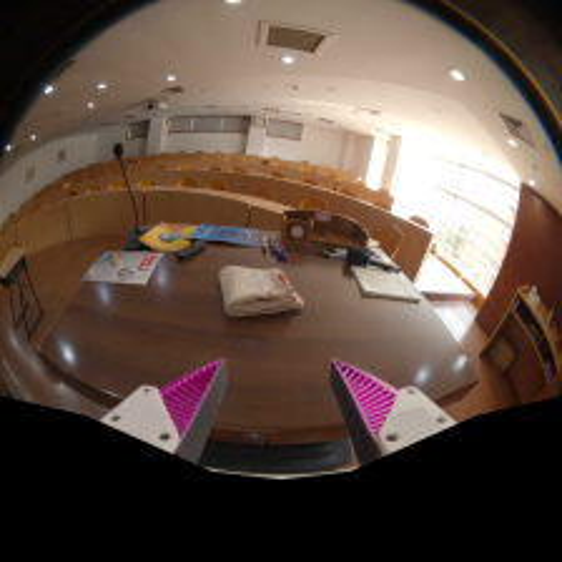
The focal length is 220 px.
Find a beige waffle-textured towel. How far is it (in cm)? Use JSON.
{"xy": [247, 292], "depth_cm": 51.5}
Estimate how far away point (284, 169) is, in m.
3.98
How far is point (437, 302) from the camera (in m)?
2.77
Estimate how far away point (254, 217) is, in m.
2.14
